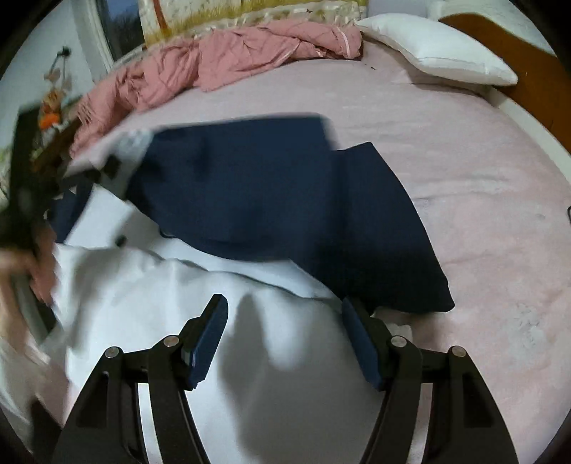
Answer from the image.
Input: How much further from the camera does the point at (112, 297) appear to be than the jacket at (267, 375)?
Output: 6.8 centimetres.
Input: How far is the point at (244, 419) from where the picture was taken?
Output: 10.0 centimetres.
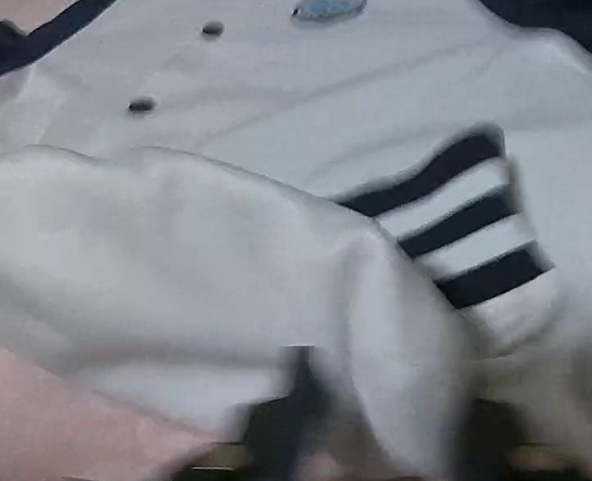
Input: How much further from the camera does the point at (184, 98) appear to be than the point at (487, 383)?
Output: 18.6 centimetres.
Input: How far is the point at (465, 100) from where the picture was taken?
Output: 23.7 centimetres.
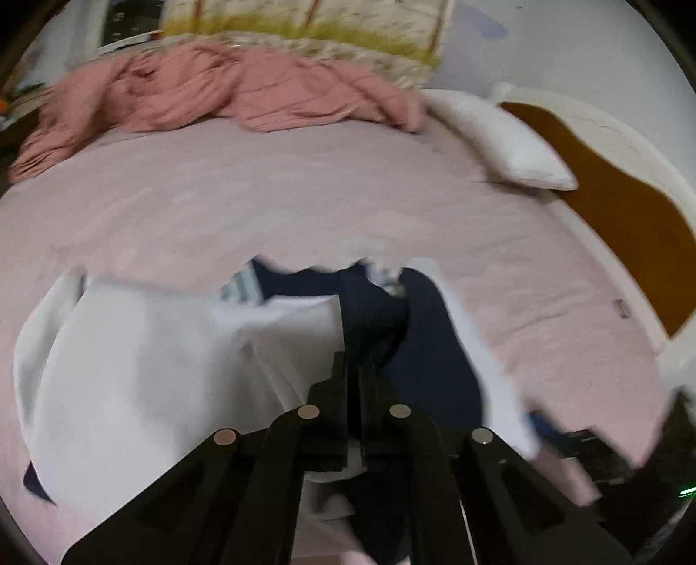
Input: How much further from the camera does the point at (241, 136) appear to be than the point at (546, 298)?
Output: 18.4 centimetres.
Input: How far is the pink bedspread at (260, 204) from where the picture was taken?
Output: 35.7 centimetres.
